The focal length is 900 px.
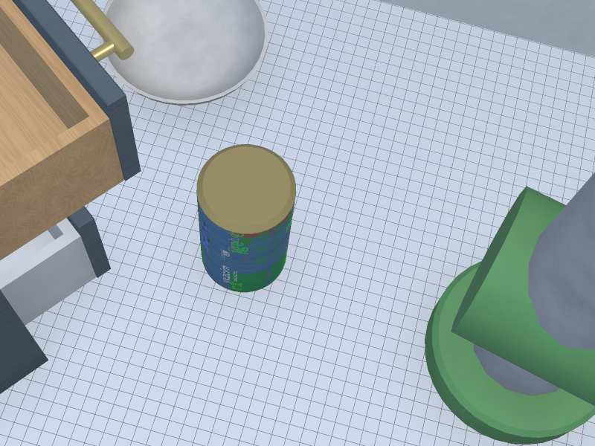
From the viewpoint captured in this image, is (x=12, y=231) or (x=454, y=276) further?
(x=454, y=276)

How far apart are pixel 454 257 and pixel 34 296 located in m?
0.321

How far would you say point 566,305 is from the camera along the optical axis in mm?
483

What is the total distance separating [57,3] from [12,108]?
0.230m

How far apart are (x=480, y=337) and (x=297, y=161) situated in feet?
0.819

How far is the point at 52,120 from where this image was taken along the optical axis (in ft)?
1.940

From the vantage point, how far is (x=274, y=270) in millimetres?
671

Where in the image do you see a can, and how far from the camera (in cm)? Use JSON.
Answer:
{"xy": [245, 216], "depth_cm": 58.5}

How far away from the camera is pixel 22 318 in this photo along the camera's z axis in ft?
2.104

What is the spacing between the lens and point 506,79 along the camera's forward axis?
0.789 metres

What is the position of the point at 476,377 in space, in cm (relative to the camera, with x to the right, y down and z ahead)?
(12.7, 11.0, 64.2)

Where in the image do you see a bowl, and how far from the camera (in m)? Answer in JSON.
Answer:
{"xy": [188, 47], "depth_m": 0.775}

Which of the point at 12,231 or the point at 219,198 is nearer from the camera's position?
the point at 12,231

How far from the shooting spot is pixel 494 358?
618 millimetres

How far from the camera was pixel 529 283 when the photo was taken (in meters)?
0.523

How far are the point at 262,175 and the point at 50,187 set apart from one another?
141mm

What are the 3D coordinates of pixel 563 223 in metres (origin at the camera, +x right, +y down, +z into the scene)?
(0.137, 0.000, 0.465)

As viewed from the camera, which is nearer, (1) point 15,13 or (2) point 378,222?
(1) point 15,13

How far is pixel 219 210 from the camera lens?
58.5 centimetres
